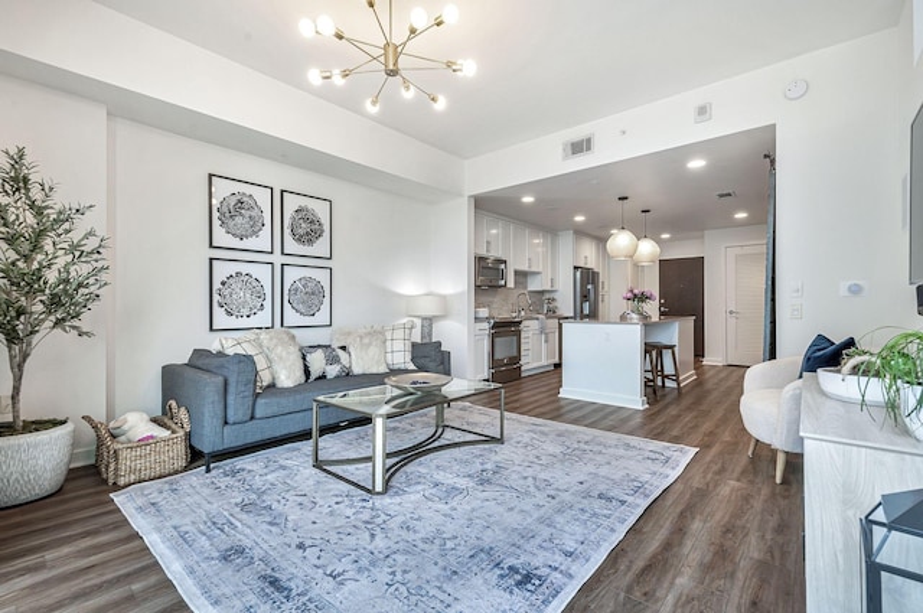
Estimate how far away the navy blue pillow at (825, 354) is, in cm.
227.1
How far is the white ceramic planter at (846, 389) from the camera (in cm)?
139.6
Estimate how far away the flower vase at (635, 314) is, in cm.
525.4
